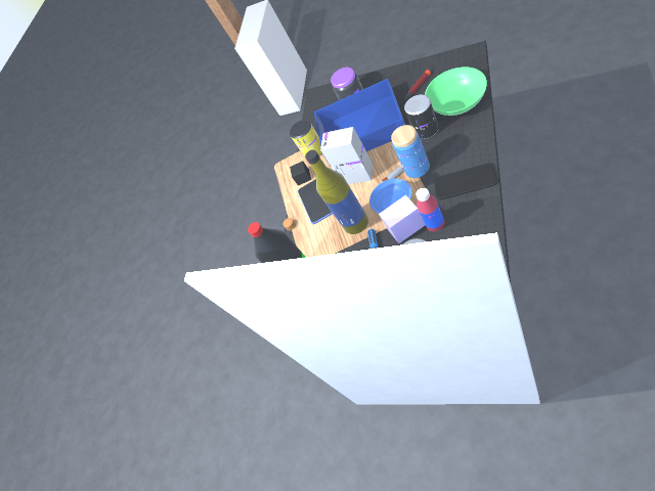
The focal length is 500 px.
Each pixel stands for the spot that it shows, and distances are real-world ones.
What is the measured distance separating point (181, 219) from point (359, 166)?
67.85 inches

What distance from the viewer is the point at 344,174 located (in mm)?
1449

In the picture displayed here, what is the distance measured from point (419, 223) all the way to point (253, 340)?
1.204m

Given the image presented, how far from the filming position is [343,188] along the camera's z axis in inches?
48.99

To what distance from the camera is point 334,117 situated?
1.644 m

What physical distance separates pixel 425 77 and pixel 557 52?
1.183 meters

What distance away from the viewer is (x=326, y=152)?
4.512ft

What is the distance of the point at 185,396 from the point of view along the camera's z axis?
2.228 meters

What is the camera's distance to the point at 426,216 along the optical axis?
1.232 m

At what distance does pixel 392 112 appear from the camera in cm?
156.3

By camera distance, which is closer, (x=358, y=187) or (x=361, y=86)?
(x=358, y=187)

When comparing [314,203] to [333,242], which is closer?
[333,242]

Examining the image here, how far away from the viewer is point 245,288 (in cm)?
107.6

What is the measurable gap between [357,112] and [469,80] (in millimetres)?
359

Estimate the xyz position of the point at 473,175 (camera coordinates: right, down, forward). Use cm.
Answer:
(38.5, -18.5, 131.6)

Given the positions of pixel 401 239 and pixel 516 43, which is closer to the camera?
pixel 401 239

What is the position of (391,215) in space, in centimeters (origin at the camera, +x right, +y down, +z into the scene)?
(16.2, -7.7, 126.7)

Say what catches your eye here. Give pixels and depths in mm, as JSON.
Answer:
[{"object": "phone", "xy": [465, 181], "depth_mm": 1317}, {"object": "can", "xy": [305, 137], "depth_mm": 1522}, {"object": "jar", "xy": [345, 83], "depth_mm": 1575}]
